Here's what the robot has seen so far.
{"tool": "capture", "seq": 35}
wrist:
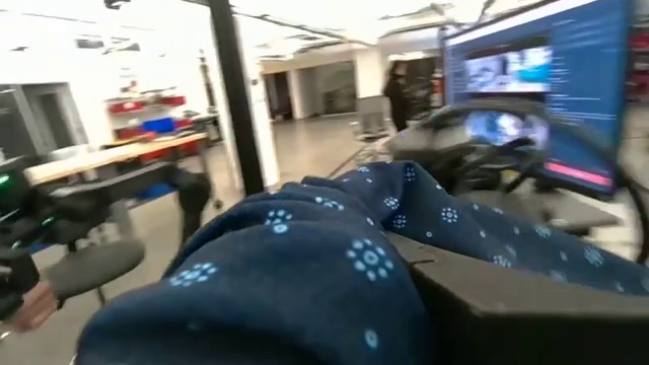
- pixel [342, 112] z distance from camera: 5604 millimetres
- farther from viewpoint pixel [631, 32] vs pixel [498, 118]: pixel [498, 118]
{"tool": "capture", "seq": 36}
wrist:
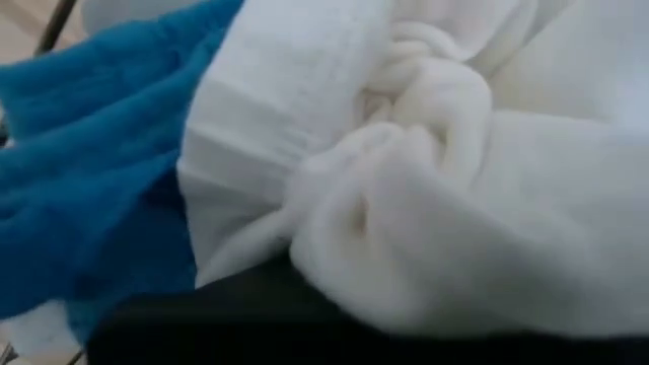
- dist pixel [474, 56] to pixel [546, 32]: 26 millimetres
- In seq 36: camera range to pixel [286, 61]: 78 millimetres
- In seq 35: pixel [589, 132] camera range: 691 millimetres
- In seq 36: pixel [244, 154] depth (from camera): 77 millimetres
